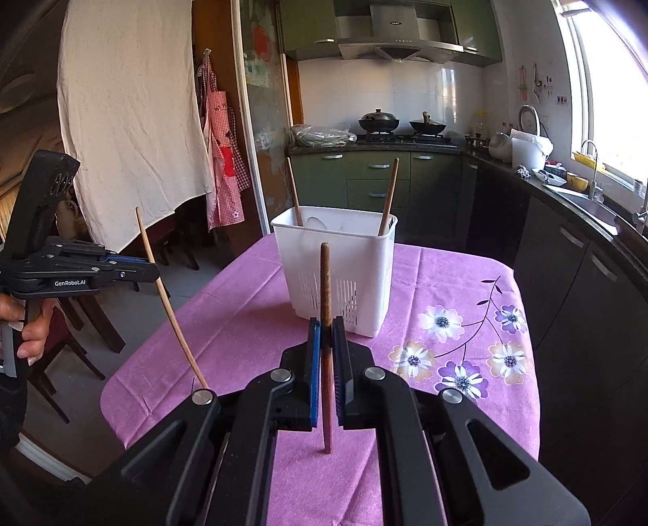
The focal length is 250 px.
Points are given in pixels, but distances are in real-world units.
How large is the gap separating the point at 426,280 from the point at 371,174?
1.452 metres

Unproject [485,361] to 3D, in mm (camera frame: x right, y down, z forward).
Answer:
(217, 126, 262)

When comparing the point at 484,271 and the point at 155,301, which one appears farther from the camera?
the point at 155,301

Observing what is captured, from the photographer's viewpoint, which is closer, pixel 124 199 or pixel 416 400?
pixel 416 400

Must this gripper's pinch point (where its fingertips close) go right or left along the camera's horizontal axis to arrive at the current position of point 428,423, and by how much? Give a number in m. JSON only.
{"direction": "right", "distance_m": 0.033}

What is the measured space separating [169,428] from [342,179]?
6.046 ft

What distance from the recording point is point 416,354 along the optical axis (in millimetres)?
296

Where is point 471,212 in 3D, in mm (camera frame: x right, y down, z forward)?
(1000, -367, 1426)

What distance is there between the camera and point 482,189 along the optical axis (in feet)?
3.955

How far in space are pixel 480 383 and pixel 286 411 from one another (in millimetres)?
285

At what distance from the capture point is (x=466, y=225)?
152.9 centimetres

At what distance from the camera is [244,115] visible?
1.057 m

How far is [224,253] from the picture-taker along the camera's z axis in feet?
6.904

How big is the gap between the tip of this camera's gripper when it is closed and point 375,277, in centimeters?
15.1

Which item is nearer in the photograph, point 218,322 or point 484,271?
point 218,322

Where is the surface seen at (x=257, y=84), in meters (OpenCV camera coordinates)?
(-0.383, -1.093, 1.162)

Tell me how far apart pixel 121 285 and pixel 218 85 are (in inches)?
77.85

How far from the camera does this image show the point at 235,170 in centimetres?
122.8

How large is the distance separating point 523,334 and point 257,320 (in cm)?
42.2

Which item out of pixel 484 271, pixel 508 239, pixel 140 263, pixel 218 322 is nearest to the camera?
pixel 140 263

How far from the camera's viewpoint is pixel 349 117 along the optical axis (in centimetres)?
189.5

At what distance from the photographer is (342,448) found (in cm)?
20.6

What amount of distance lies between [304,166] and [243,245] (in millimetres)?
740

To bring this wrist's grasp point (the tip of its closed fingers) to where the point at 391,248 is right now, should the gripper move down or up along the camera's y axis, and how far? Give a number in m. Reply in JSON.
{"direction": "up", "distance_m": 0.057}

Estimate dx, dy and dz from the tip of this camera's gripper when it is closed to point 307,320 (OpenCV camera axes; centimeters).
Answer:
(-2.3, 4.4, 24.3)

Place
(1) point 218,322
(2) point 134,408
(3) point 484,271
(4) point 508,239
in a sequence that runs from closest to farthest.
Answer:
(2) point 134,408, (1) point 218,322, (3) point 484,271, (4) point 508,239

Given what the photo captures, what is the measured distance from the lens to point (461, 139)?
1.639 metres
